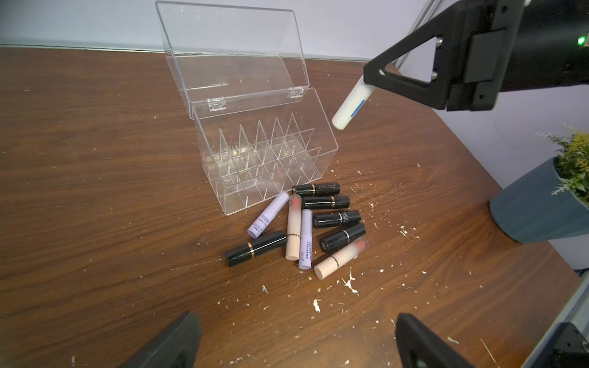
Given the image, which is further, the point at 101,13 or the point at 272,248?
the point at 101,13

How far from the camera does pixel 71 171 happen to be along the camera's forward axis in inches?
10.45

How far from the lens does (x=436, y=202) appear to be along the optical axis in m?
0.427

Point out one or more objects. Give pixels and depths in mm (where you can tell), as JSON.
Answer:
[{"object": "potted plant", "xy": [570, 165]}, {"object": "white lipstick", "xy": [352, 103], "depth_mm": 225}]

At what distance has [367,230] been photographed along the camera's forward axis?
34.6 cm

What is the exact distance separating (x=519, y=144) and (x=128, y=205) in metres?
0.805

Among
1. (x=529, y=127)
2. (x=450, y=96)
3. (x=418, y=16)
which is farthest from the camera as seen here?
(x=418, y=16)

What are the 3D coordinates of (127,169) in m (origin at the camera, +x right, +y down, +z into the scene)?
(-0.232, -0.039, 0.287)

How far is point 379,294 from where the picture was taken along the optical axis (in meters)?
0.298

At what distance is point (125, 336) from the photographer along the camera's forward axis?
0.670 ft

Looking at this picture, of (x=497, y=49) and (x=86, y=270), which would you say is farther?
(x=86, y=270)

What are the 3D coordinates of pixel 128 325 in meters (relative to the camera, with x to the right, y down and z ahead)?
(-0.169, 0.118, 0.209)

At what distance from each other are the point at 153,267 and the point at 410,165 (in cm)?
50.1

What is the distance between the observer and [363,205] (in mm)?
370

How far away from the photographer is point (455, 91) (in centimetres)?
16.0

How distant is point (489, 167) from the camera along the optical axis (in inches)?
21.98

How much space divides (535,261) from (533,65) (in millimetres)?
485

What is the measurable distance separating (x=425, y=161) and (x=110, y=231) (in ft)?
1.940
